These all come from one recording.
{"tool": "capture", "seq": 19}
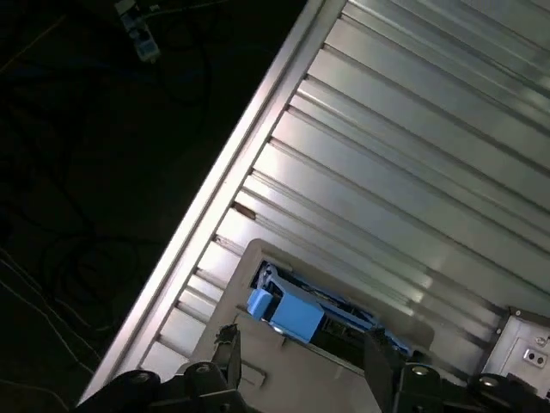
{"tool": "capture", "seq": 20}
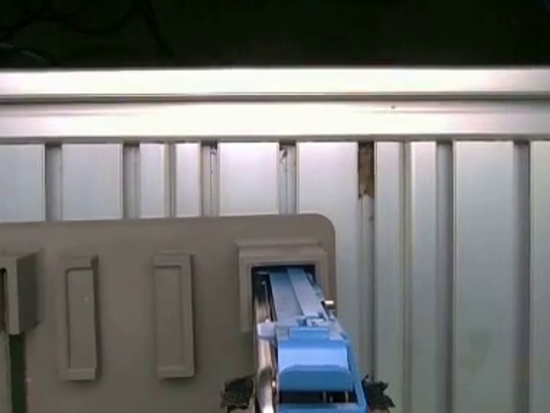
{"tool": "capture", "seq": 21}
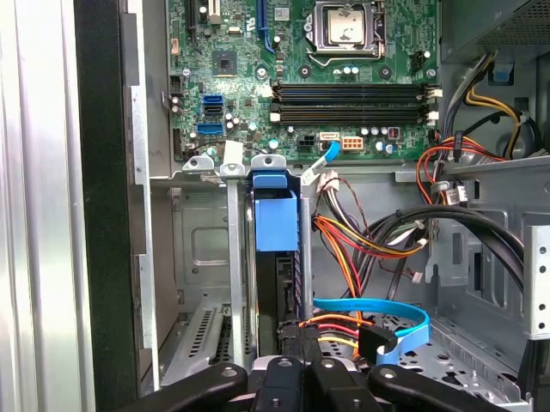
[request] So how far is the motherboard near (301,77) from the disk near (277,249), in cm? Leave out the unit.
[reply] 20
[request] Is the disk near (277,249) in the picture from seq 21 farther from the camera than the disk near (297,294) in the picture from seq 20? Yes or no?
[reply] No
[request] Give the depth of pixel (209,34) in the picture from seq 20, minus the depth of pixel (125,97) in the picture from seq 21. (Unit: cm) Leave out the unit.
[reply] 95
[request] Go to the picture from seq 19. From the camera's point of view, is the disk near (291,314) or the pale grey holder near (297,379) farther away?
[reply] pale grey holder
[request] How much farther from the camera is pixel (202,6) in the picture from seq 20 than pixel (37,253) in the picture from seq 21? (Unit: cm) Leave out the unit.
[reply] 78
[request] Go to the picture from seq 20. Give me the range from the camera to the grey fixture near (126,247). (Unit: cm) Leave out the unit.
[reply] 28
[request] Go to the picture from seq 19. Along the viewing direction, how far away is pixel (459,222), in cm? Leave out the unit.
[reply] 37
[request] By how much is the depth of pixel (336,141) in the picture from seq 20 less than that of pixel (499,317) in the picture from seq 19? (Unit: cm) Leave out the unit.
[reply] 7
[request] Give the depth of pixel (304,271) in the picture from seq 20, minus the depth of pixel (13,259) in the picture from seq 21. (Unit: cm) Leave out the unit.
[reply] -7
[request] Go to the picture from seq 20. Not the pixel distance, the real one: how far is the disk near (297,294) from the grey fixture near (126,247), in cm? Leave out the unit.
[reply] 11
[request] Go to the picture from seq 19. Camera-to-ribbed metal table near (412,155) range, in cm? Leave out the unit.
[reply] 37
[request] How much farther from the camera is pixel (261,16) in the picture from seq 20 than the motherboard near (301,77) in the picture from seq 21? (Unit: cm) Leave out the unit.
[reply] 80
